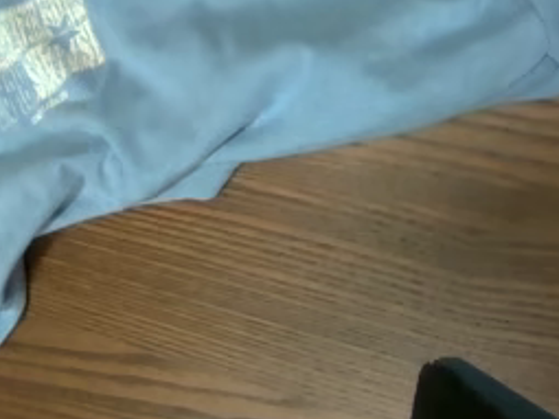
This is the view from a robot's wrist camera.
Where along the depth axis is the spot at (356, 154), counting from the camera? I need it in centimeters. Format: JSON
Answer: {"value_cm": 30.1}
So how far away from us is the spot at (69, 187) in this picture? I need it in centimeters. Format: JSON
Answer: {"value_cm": 32.5}
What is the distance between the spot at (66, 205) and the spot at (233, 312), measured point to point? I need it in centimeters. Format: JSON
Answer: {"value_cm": 9.3}
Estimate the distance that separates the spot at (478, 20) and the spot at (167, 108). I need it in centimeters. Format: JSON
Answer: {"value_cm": 13.3}
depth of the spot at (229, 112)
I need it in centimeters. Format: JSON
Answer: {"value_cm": 30.7}
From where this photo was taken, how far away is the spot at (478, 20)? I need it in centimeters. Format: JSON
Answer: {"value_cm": 27.5}
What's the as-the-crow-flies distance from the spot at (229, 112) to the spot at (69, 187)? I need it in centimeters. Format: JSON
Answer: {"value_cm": 8.5}
